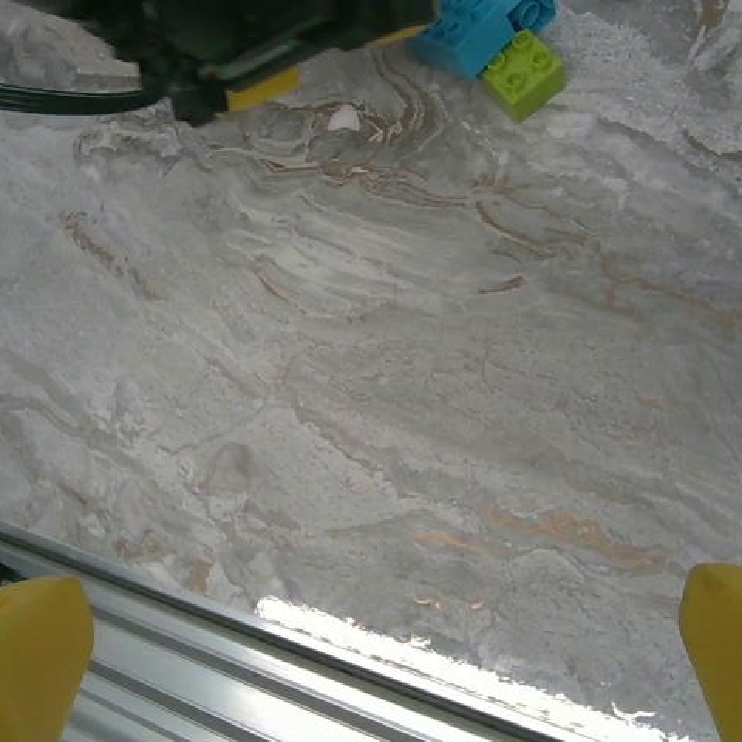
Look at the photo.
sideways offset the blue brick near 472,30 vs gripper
Right 0.046 metres.
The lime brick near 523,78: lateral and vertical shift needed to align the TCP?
Right 0.072 metres and up 0.077 metres.
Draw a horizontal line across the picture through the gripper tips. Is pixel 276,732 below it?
Yes.
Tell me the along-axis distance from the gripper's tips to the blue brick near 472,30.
Around 0.273 metres.
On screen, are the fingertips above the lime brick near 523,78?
No.
